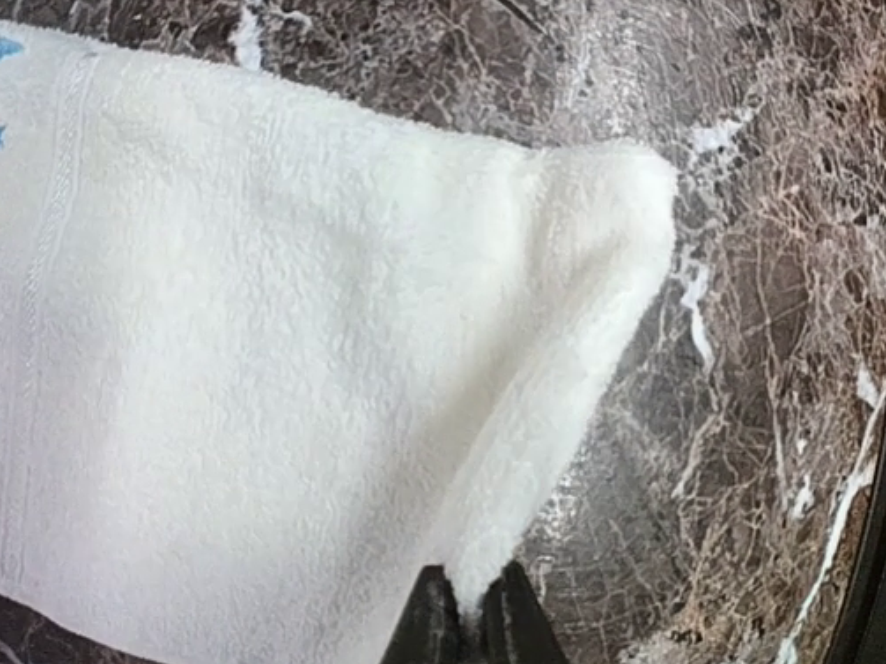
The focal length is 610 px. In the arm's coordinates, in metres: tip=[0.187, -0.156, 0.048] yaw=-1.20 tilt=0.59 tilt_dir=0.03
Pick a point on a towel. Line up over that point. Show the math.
Towel: at (268, 344)
Where the gripper would land: (473, 586)
Offset right in the image: about -0.035 m
Offset up in the image: about 0.043 m
Image right, in the arm's axes = (cos(yaw), sin(yaw)) = (cos(-1.20), sin(-1.20)) = (0.362, -0.932)
Image up, in the arm's axes = (-sin(yaw), cos(yaw)) = (0.932, 0.362)
Move = offset right * image right + offset up * image up = -0.035 * (0.362, -0.932) + 0.043 * (0.932, 0.362) = (0.027, 0.048) m
New position = tip + move = (0.187, -0.156) + (0.027, 0.048) = (0.214, -0.108) m
Distance to move = sqrt(0.027^2 + 0.048^2) = 0.055 m
Lined up to begin with (within 0.02 m)? 0.055 >= 0.02, so no
